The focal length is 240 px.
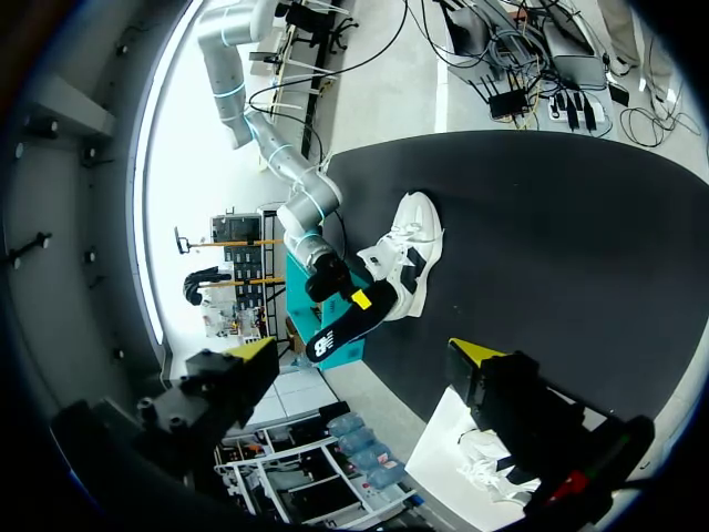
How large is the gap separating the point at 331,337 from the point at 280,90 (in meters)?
2.978

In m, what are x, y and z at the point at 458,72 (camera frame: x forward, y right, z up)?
(0.763, 0.468, 0.892)

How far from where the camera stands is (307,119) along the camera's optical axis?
3044 mm

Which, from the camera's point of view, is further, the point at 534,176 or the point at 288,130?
the point at 288,130

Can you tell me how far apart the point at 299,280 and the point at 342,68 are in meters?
2.785

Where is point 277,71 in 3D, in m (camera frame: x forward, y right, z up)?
(2.245, -1.115, 2.569)

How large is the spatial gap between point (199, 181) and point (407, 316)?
318.8 centimetres

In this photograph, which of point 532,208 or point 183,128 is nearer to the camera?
point 532,208

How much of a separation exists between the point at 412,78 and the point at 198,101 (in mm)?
2791

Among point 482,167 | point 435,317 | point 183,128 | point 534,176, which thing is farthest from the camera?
point 183,128

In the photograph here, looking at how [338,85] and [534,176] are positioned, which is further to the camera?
[338,85]

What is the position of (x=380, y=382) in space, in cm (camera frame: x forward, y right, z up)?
(203.0, 20.2, -118.1)

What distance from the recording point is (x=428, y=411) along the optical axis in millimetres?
502

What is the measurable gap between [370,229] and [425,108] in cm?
123.5

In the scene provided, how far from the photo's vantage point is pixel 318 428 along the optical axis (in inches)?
93.16

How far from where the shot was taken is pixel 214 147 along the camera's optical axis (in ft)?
7.932

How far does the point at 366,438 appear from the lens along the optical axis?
2.071 m

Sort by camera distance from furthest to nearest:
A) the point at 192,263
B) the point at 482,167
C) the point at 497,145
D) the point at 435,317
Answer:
the point at 192,263 > the point at 435,317 > the point at 482,167 > the point at 497,145

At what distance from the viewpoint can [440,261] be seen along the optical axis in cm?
47.0

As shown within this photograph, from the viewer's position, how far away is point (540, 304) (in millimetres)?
287

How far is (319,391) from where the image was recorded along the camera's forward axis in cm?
291.1

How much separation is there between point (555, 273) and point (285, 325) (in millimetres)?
3925

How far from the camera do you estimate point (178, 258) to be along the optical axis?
8.573ft
